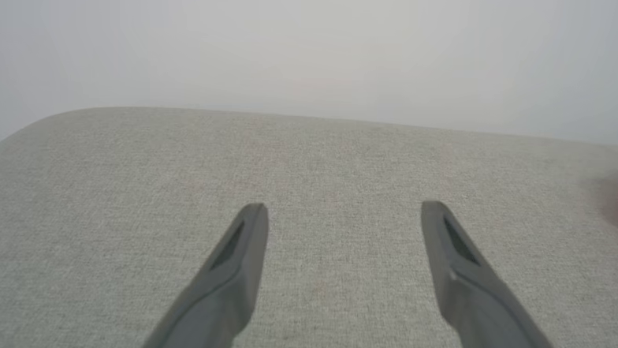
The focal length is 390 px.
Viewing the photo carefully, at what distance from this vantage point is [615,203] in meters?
0.334

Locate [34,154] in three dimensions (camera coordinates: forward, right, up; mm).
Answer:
(394, -264, 20)

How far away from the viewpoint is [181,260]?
26.8 cm

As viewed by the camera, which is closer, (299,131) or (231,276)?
(231,276)

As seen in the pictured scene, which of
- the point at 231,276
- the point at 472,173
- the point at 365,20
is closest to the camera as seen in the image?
the point at 231,276

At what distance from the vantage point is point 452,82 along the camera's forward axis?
2.007 ft

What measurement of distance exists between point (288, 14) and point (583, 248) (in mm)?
472

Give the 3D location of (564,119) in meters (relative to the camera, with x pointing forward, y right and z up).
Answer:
(0.645, 0.455, 0.096)

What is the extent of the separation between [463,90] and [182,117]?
1.430 feet

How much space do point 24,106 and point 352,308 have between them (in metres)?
0.676

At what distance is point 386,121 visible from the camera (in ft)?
2.134

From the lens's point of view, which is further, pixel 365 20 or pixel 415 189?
pixel 365 20

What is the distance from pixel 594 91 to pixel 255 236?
74.3 centimetres

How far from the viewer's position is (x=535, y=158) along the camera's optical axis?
0.400 meters

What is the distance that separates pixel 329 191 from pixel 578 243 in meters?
0.203

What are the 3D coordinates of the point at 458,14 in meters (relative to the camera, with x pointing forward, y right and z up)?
(0.551, 0.222, 0.239)

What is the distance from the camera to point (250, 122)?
45.0 centimetres

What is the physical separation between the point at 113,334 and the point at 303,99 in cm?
46.8

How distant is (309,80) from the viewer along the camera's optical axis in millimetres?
617

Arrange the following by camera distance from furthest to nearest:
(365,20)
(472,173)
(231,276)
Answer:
(365,20) → (472,173) → (231,276)

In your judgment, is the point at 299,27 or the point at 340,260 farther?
the point at 299,27

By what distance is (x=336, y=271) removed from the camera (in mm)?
261

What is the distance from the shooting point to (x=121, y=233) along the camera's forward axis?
0.290m
